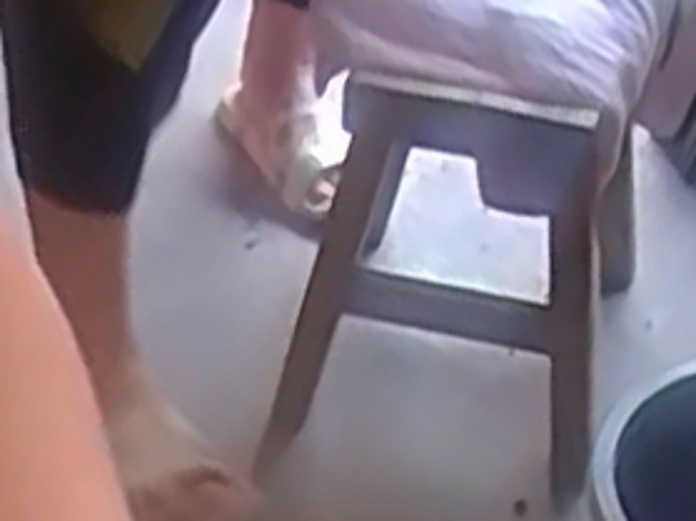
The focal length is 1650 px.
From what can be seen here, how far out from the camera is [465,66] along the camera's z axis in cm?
109.7

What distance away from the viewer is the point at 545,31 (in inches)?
44.38

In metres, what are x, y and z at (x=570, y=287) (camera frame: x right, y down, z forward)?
(0.163, 0.020, 1.205)

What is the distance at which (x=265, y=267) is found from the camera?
1465 mm

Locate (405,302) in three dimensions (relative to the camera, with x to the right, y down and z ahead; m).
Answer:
(0.042, 0.031, 1.193)

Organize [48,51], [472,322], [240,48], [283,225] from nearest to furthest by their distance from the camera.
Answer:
[48,51], [472,322], [283,225], [240,48]

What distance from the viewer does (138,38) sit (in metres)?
1.066

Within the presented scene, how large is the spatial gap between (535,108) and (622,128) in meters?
0.123

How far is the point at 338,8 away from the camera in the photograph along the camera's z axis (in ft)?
3.738

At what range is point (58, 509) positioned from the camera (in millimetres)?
341

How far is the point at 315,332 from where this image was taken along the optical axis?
1.252 meters

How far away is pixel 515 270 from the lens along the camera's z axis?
1.492m

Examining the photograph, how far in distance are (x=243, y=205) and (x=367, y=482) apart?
1.189 feet

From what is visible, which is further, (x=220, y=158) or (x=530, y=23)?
(x=220, y=158)

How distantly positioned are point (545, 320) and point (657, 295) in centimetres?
42.4

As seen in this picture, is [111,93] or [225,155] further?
[225,155]

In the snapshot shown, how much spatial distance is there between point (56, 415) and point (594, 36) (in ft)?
2.752

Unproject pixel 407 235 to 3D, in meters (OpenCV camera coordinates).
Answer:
(0.058, -0.024, 1.587)

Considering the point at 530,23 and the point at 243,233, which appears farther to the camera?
the point at 243,233

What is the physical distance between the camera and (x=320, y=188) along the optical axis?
1440mm

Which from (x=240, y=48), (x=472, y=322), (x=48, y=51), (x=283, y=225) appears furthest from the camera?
(x=240, y=48)

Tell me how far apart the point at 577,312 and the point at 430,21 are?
25.5 cm

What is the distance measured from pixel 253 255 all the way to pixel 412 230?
0.589 feet
